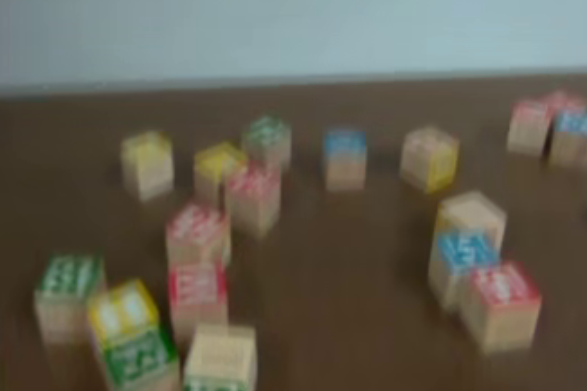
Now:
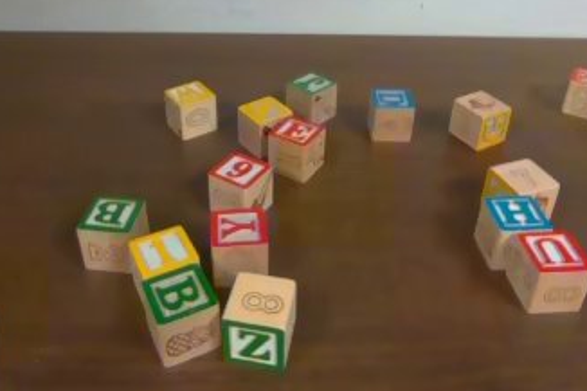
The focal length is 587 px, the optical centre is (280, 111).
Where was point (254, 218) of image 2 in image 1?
[212, 272]
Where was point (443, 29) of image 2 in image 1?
[391, 68]
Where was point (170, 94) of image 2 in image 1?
[126, 146]
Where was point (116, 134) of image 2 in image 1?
[71, 192]
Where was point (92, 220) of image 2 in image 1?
[49, 282]
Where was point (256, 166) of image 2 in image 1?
[213, 217]
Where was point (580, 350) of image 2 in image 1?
[534, 382]
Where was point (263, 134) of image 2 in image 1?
[219, 183]
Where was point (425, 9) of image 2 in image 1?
[373, 50]
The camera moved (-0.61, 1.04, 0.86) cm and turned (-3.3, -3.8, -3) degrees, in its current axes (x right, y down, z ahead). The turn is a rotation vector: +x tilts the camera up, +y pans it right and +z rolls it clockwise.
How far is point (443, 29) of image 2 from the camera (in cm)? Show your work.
Match in image 1: (391, 68)
Lens distortion: small
Without the rotation = (391, 68) rotated by (3.3, 3.8, 3) degrees = (436, 40)
Disparity in y = 40 - 29 = 11 px
Pixels from centre = 40 - 111 = -71 px
Depth = (focal length * move down - pixels from centre * move ahead) / disparity = (587 * 1.04 - (-71) * 0.86) / 11 = (610.48 - (-61.06)) / 11 = 671.54 / 11 = 61.0 cm
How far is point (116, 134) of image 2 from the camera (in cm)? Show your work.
Match in image 1: (71, 192)
Lens distortion: small
Without the rotation = (71, 192) rotated by (3.3, 3.8, 3) degrees = (112, 147)
Disparity in y = 147 - 134 = 13 px
Pixels from centre = 147 - 111 = 36 px
Depth = (focal length * move down - pixels from centre * move ahead) / disparity = (587 * 1.04 - 36 * 0.86) / 13 = (610.48 - 30.96) / 13 = 579.52 / 13 = 44.6 cm
